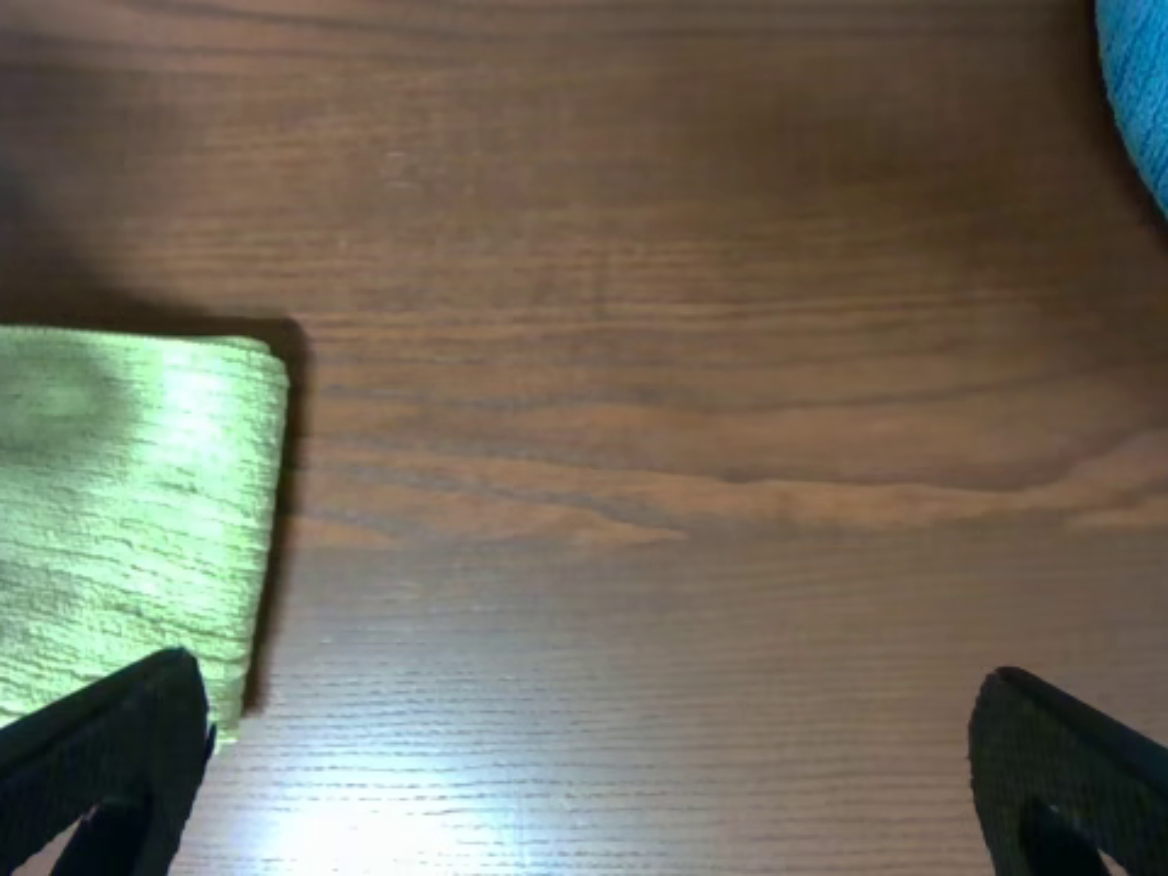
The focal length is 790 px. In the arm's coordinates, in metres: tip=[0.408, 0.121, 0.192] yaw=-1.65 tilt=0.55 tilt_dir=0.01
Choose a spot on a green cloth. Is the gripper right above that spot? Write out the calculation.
Green cloth: at (96, 434)
Where the gripper would land: (617, 594)
Offset right in the picture ~ -0.190 m
Offset up in the picture ~ 0.058 m
Picture right, in the arm's axes = (cos(yaw), sin(yaw)) = (cos(-1.65), sin(-1.65)) = (-0.079, -0.997)
Picture up, in the arm's axes = (-sin(yaw), cos(yaw)) = (0.997, -0.079)
Move = offset right * picture right + offset up * picture up = -0.190 * (-0.079, -0.997) + 0.058 * (0.997, -0.079) = (0.073, 0.185) m
Target = tip + move = (0.408, 0.121) + (0.073, 0.185) = (0.481, 0.306) m
Distance to move = sqrt(0.073**2 + 0.185**2) = 0.199 m
Lined up (within 0.02 m)? 0.199 >= 0.02, so no
